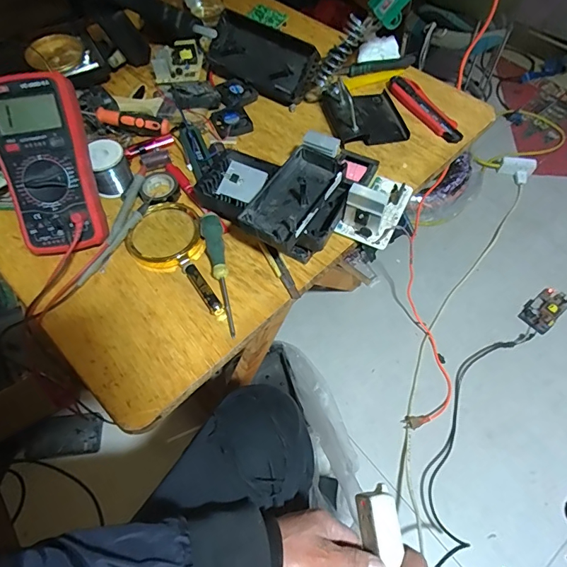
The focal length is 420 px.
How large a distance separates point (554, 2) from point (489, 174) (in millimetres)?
704

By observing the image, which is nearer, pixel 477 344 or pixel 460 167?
pixel 477 344

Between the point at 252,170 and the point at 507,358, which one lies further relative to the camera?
the point at 507,358

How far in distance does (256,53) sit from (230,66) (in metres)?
0.047

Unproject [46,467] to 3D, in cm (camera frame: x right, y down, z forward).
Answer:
(-50.2, 38.9, 88.1)

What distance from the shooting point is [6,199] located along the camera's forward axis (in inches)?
20.32

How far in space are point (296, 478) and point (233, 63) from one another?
61.5 cm

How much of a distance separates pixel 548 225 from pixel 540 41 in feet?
2.544

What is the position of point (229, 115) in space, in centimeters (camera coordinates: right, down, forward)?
(-7.8, -24.3, 60.3)

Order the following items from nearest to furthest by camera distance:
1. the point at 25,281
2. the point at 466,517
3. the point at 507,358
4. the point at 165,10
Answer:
the point at 25,281
the point at 165,10
the point at 466,517
the point at 507,358

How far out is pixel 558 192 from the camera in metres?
1.232

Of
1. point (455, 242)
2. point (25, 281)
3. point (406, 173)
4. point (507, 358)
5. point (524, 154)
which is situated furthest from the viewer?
point (524, 154)

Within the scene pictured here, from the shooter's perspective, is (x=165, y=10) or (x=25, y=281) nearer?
(x=25, y=281)

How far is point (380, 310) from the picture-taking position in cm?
106.6

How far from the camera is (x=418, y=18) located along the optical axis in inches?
47.34

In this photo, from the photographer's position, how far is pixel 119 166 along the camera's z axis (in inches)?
20.26

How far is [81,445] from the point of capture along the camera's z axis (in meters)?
0.893

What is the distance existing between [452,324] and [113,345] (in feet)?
2.763

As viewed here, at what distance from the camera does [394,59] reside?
25.79 inches

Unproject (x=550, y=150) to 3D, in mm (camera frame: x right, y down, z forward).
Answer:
(844, -422, 1318)

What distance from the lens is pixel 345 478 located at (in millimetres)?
643

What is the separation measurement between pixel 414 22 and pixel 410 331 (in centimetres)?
90.2

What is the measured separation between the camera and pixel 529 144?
133.9 cm
